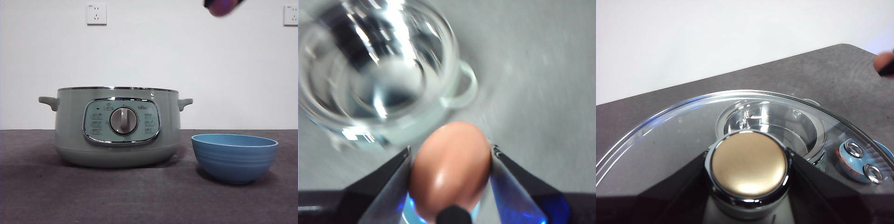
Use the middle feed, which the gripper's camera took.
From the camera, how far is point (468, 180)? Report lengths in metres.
I'd estimate 0.101 m.

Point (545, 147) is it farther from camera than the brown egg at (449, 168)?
Yes.

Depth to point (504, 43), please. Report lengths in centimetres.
The depth is 47.1 cm.

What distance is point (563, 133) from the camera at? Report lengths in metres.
About 0.414 m from the camera.

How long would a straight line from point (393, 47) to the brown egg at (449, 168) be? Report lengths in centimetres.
Somewhere around 34.2 cm.

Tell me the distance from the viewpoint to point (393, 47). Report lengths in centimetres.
About 39.1 cm.

